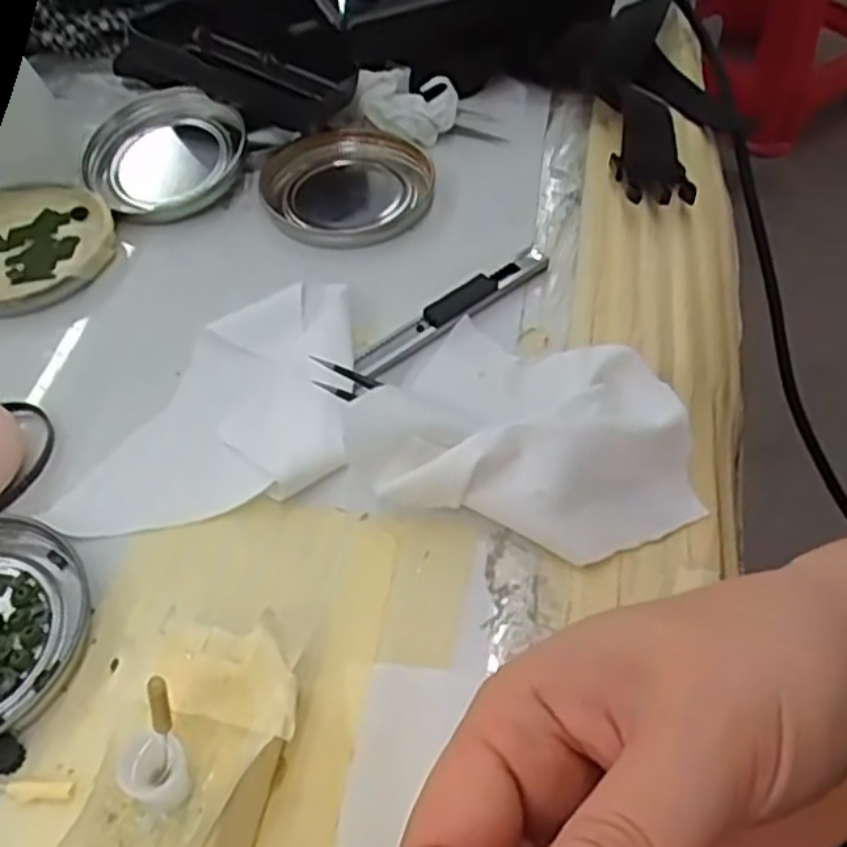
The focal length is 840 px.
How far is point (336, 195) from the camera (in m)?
0.377
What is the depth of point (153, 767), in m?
0.180
